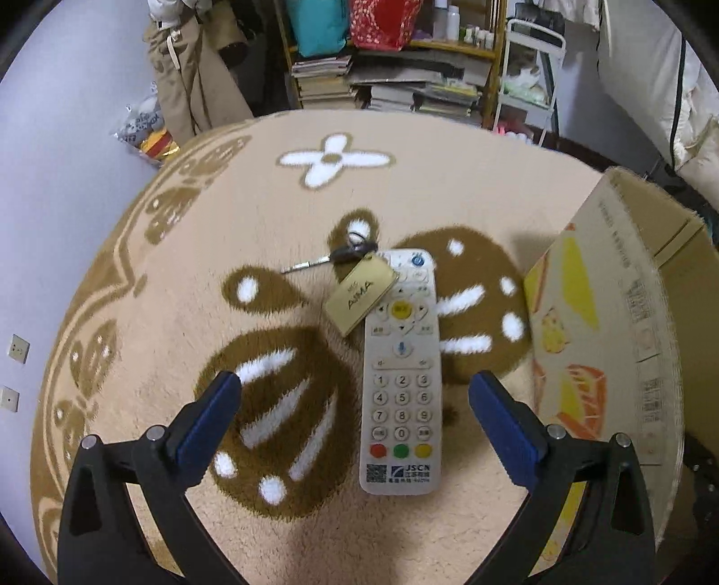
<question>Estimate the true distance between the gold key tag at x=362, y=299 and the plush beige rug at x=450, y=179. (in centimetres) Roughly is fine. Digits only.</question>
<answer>15</answer>
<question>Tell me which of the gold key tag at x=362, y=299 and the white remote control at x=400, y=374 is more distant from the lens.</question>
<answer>gold key tag</answer>
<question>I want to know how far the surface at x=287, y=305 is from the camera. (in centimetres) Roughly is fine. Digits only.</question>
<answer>18</answer>
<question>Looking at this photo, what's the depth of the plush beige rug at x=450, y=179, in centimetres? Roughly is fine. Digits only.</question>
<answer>23</answer>
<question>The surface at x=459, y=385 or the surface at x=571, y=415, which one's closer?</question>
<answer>surface at x=571, y=415</answer>
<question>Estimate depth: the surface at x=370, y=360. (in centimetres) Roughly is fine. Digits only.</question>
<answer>15</answer>
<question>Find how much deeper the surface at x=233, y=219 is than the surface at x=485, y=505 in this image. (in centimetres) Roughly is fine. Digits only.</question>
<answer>11</answer>
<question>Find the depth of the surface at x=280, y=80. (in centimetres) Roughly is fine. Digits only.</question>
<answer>78</answer>
